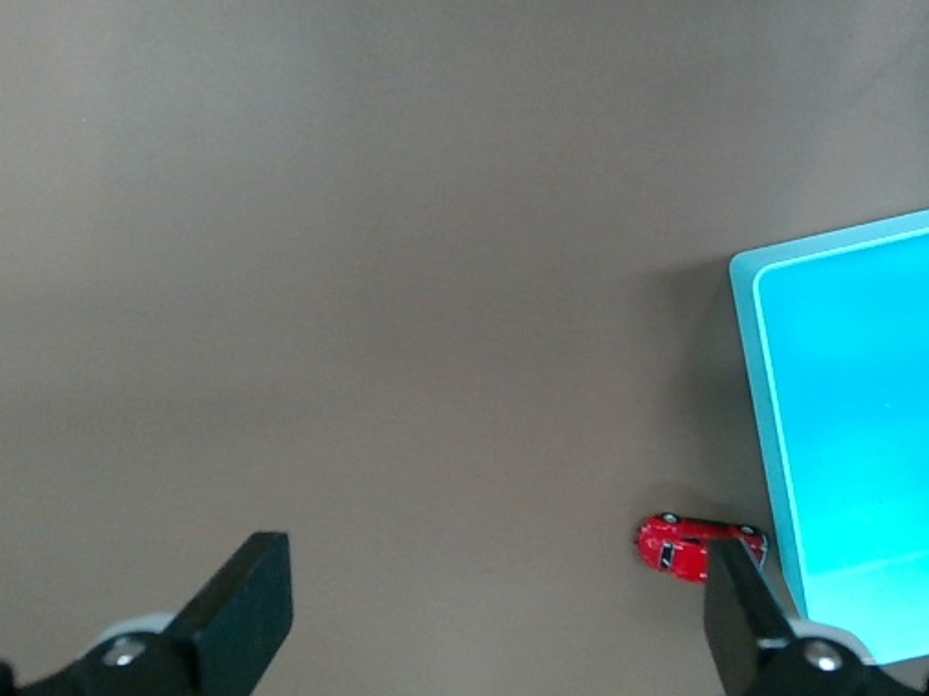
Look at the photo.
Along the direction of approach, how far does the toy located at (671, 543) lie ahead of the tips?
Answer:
That'd be 38.3 cm.
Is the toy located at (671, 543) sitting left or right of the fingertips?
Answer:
Right, that's it.
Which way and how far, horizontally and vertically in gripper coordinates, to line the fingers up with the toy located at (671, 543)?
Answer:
It's 11.0 cm to the right and 18.6 cm down.
